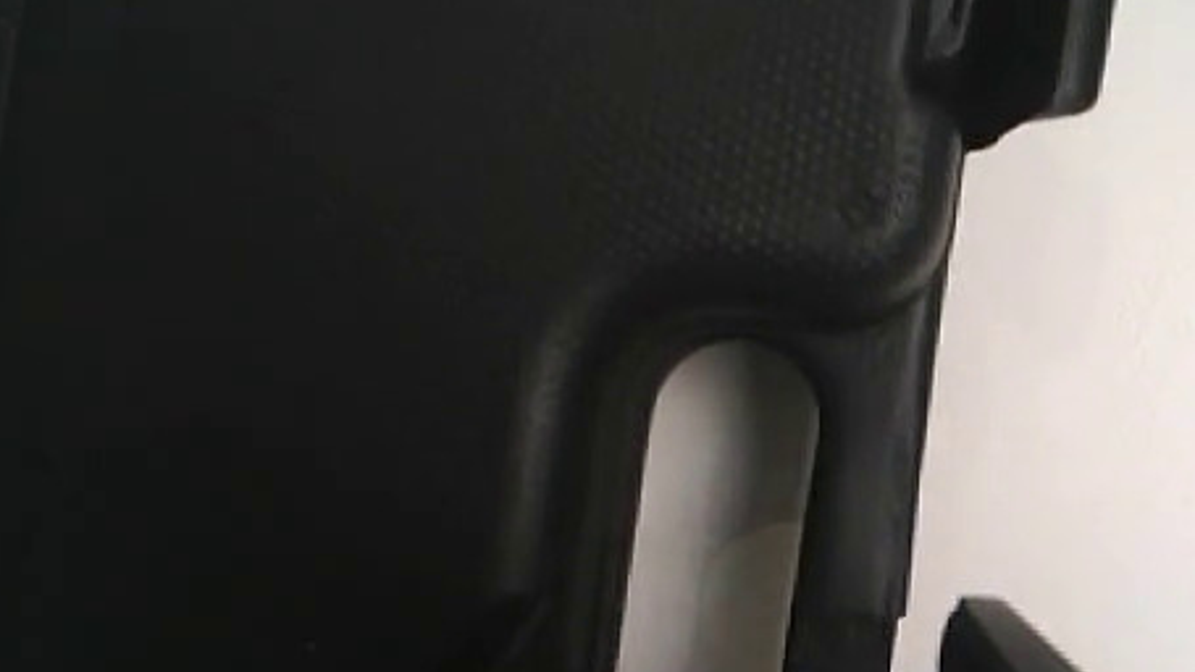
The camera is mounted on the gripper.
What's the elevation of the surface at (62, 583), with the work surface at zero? 4.8 cm
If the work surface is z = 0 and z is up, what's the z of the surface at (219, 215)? 5.0 cm
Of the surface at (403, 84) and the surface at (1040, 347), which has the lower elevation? The surface at (1040, 347)
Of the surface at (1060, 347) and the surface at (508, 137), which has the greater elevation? The surface at (508, 137)
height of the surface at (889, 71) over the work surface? 5.2 cm
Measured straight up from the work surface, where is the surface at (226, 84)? 5.1 cm
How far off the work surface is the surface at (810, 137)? 5.2 cm
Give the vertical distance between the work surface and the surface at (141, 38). 5.0 cm
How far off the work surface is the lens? 20.0 cm
